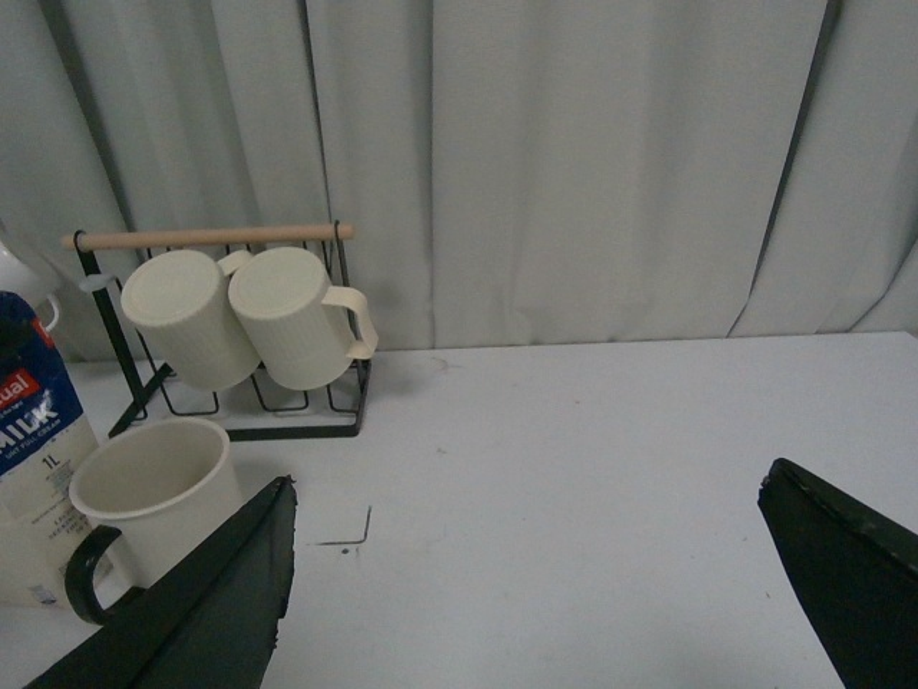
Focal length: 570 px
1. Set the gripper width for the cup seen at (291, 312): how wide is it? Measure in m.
0.085
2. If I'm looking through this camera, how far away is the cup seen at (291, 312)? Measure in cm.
41.4
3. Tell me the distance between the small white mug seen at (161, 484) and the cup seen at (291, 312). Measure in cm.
15.3
